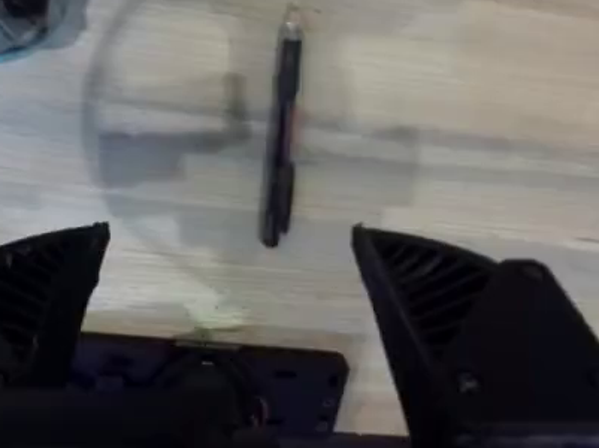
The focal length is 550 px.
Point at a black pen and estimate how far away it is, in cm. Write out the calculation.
Pixel: (281, 141)
Opposite edges: (272, 247), (294, 8)
Apparent size = √((294 − 272)² + (247 − 8)²) = 240 px
True size ≈ 14.4 cm
Depth = focal length × true size ÷ apparent size = 550 × 14.4 ÷ 240 = 33.0 cm
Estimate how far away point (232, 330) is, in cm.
37.5
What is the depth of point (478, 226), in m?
0.36
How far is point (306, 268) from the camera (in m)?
0.36
